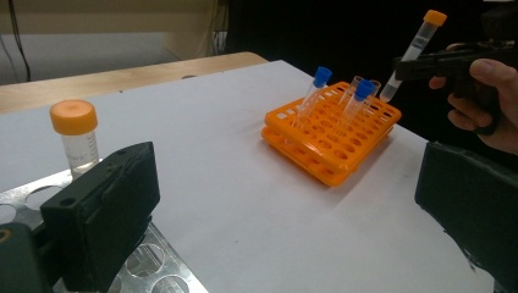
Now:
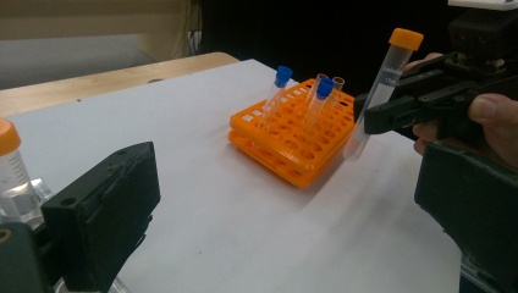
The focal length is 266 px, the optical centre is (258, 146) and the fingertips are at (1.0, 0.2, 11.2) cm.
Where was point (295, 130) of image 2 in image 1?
[327, 130]
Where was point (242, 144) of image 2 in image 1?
[275, 141]
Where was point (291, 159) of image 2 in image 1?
[324, 158]
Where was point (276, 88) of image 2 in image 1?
[314, 88]
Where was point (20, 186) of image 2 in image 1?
[89, 163]
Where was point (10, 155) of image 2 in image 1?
[87, 135]
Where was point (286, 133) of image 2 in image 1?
[319, 133]
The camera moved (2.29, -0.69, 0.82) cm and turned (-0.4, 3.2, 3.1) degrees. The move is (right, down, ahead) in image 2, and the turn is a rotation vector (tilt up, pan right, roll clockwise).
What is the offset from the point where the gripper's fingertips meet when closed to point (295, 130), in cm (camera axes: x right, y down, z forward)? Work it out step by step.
Same point in image 1: (327, 130)
Lens distortion: small, but there's too little parallax to triangulate reliably
Depth by eye ≈ 34.2 cm
Right of the camera = (x - centre x) × depth / focal length = (295 - 258) × 34.2 / 266 = 4.8 cm
Down from the camera = (y - centre y) × depth / focal length = (130 - 146) × 34.2 / 266 = -2.1 cm
Offset = (right, down, depth) - fingertips = (4.8, -2.1, 34.2) - (1.0, 0.2, 11.2) = (3.8, -2.3, 23.0) cm
Between the fingers? no
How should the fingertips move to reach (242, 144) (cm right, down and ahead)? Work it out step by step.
Same point in image 1: (275, 141)
Lens distortion: small
Without the rotation = (275, 141) rotated by (0.4, -3.2, -3.1) degrees = (260, 139)
Disparity in x = 260 - 242 = 18 px
Pixels from centre = 260 - 258 = 2 px
Depth = (focal length × move right - pixels from centre × move ahead) / disparity = (266 × 2.29 - 2 × 0.82) / 18 = (609.14 - 1.64) / 18 = 607.5 / 18 = 33.8 cm
Right of the camera = (x - centre x) × depth / focal length = (242 - 258) × 33.8 / 266 = -2.0 cm
Down from the camera = (y - centre y) × depth / focal length = (144 - 146) × 33.8 / 266 = -0.3 cm
Offset = (right, down, depth) - fingertips = (-2.0, -0.3, 33.8) - (1.0, 0.2, 11.2) = (-3.0, -0.5, 22.6) cm
Between the fingers? no
